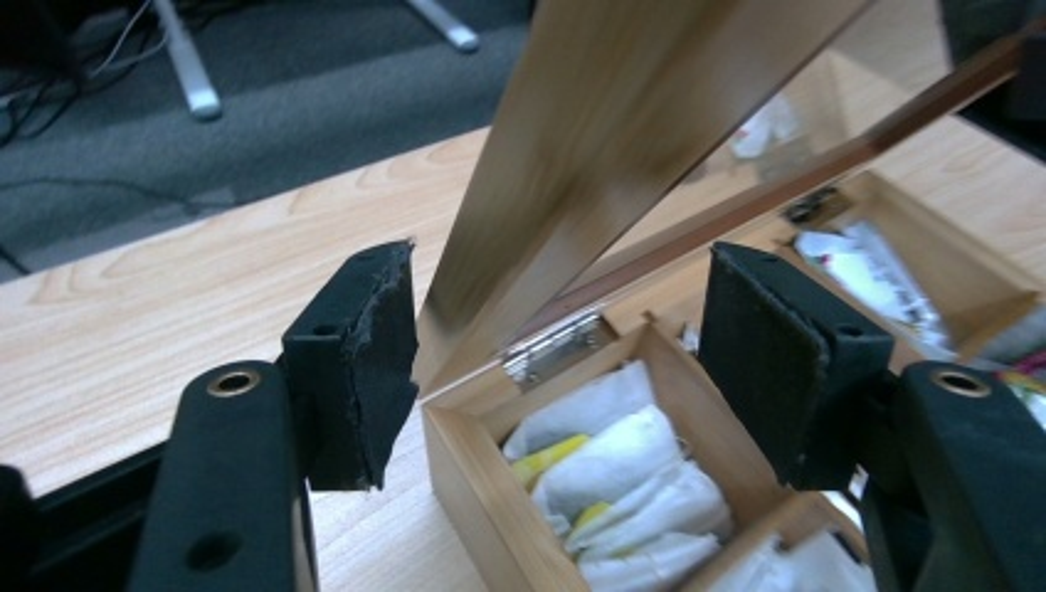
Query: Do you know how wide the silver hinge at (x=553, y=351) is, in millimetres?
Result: 13 millimetres
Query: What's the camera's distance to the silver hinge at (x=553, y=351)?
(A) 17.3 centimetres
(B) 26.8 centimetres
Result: (A) 17.3 centimetres
